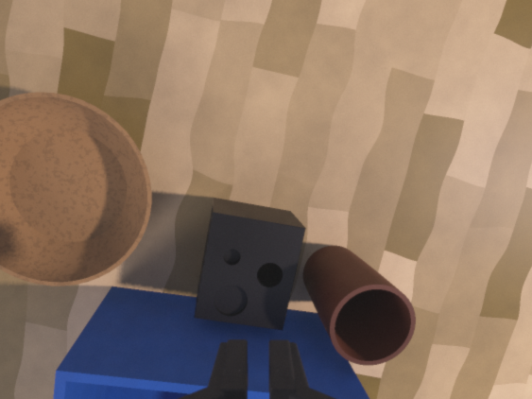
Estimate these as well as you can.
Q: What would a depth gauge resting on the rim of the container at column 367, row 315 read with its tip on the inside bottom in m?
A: 0.090
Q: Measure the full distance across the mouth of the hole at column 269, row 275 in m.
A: 0.018
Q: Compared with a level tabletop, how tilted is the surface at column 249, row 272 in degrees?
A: 0
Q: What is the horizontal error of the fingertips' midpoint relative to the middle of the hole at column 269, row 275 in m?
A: 0.020
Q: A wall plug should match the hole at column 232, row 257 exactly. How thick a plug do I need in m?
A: 0.012
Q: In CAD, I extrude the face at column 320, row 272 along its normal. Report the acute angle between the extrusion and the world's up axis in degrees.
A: 88
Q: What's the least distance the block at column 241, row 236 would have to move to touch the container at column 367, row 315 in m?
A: 0.020
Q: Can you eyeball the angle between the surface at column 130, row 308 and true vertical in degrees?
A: 0
